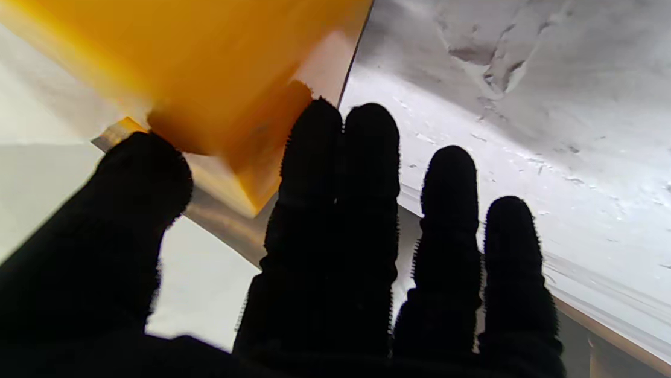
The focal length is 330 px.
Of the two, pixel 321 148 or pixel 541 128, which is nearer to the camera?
pixel 321 148

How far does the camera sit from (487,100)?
0.454 ft

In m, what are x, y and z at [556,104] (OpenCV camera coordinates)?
(0.080, -0.031, 0.118)

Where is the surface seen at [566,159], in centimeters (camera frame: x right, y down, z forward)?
(10.2, -1.3, 14.3)

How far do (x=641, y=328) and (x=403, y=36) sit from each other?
39.0cm

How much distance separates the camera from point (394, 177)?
0.093 metres

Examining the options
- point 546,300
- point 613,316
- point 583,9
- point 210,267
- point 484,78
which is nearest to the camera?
point 583,9

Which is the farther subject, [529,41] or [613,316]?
[613,316]

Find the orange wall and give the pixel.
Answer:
[200,48]

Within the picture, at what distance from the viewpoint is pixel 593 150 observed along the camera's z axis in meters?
0.127

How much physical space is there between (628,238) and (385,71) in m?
0.157

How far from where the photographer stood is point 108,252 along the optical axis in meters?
0.063

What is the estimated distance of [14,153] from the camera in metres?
0.541

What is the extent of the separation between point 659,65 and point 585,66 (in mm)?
17

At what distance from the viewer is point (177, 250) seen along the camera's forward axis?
0.486 m

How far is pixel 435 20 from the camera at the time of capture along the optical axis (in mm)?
115

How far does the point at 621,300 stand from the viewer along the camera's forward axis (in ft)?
0.901

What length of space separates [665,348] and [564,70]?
1.353ft
